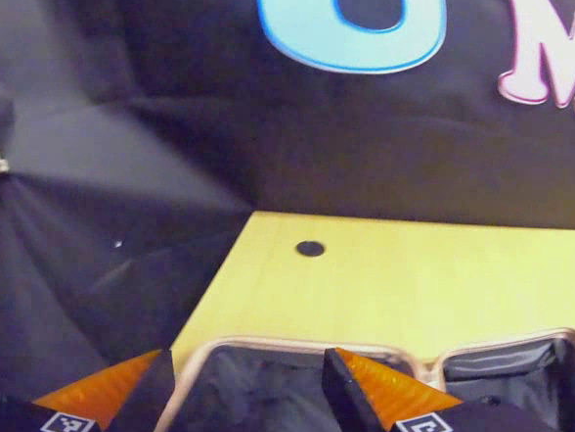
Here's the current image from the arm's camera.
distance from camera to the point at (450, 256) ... 0.605m
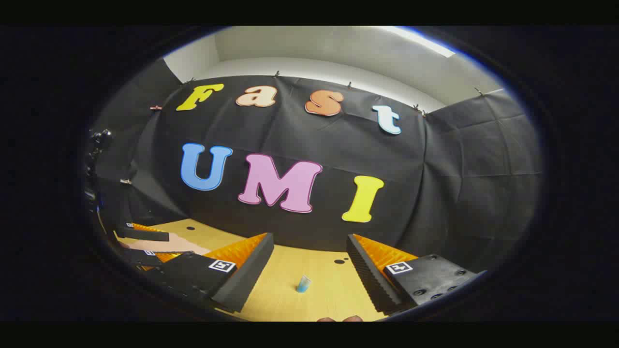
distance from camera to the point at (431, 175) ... 0.718m
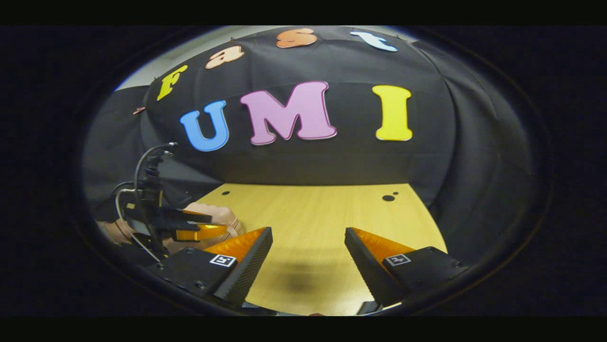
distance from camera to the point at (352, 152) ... 0.586m
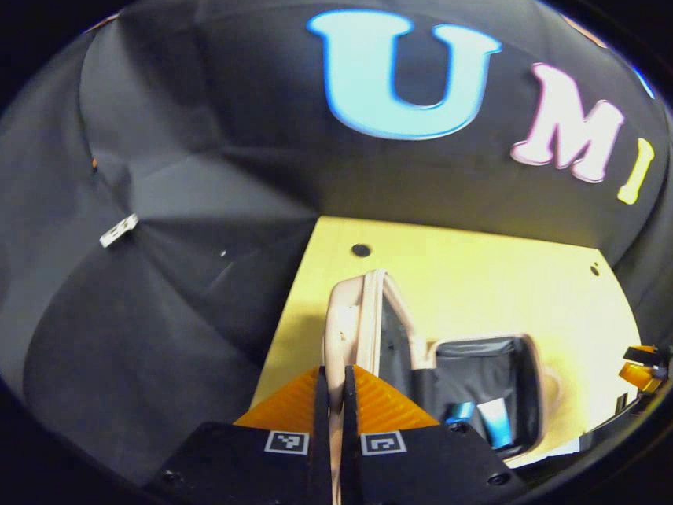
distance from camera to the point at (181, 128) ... 0.416m
